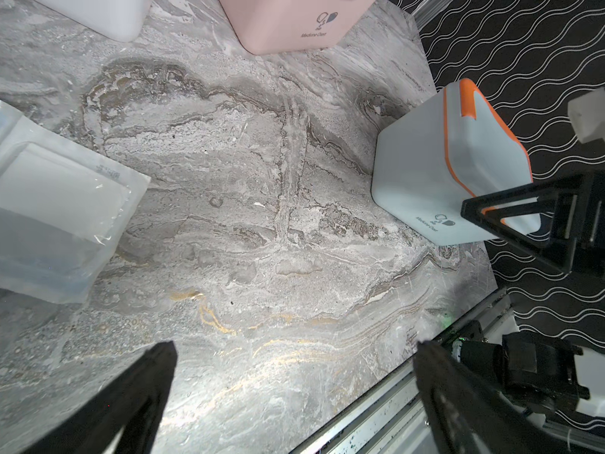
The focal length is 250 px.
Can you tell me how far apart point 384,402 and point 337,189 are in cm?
27.7

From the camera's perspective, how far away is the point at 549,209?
7.70 inches

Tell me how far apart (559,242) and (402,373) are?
269 mm

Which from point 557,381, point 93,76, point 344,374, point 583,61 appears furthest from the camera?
point 583,61

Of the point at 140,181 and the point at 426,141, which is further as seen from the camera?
the point at 426,141

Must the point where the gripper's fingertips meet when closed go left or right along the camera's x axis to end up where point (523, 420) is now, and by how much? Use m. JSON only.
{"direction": "right", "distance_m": 0.054}

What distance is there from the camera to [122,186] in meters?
0.22

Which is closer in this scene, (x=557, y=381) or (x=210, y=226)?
(x=210, y=226)

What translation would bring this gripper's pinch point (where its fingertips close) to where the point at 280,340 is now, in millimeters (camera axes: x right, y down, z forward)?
(-23, 68, 182)

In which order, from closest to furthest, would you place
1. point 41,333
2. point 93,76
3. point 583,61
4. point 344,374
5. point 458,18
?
point 41,333 < point 93,76 < point 344,374 < point 583,61 < point 458,18

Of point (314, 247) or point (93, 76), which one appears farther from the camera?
point (314, 247)

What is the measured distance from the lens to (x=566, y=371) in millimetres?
348

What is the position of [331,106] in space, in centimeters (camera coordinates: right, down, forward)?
(4.6, -18.6, 41.0)

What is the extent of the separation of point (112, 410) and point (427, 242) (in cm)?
50.9

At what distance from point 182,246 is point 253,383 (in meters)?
0.14

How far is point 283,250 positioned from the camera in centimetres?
30.3

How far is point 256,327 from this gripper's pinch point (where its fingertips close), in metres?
0.18

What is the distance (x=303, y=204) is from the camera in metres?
0.34

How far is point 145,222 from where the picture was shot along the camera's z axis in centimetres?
22.7

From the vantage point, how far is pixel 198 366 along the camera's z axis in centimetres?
23.1

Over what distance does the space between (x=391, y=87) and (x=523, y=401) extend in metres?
0.55

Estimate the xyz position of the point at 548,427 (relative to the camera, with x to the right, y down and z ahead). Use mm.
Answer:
(510, 389, 555)

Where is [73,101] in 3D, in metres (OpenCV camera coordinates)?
(-0.201, -0.103, 0.213)

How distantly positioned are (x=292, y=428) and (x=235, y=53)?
417 mm

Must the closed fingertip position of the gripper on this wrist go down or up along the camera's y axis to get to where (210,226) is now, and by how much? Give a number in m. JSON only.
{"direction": "up", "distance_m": 0.048}

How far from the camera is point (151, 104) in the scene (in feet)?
0.82

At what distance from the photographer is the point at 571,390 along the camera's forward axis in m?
0.33
